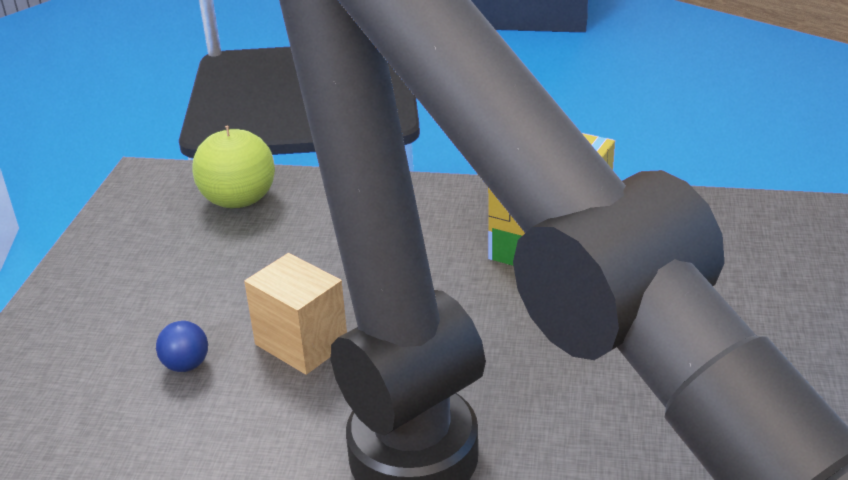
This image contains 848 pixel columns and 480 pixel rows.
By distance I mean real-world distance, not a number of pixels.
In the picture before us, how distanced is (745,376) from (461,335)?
0.247 metres

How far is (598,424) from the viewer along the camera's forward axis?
75.0 centimetres

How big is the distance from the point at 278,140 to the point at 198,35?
1.705 m

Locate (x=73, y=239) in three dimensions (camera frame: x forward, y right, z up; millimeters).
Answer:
(973, -328, 0)

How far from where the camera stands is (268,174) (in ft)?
3.228

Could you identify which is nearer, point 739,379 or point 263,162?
point 739,379

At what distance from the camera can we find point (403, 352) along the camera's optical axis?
25.22 inches

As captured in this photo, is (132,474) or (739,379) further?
(132,474)

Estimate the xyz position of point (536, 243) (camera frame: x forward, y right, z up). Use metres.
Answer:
(0.488, 0.053, -0.002)

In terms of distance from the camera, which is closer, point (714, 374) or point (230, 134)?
point (714, 374)

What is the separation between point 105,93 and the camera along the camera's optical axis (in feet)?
10.149

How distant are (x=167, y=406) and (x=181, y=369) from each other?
0.102ft

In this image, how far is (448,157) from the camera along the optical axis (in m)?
2.706

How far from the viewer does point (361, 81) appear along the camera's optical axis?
57.7cm

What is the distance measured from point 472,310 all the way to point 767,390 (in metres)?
0.438

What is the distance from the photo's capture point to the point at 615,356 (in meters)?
0.809

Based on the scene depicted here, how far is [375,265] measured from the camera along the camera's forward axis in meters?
0.621

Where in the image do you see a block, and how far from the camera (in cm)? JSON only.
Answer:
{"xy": [296, 311], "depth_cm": 77.1}
